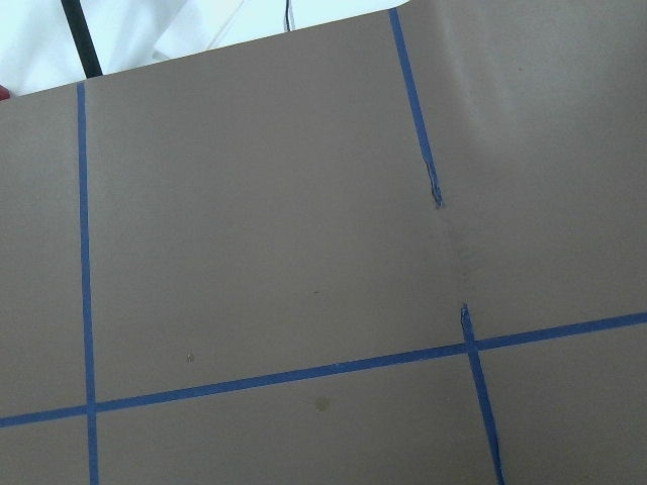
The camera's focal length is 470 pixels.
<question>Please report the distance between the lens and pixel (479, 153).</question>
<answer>503 millimetres, roughly.</answer>
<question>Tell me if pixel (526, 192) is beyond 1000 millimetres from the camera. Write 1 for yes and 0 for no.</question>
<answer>0</answer>
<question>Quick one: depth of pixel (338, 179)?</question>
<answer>518 millimetres.</answer>
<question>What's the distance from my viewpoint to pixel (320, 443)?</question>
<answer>461 millimetres from the camera.</answer>
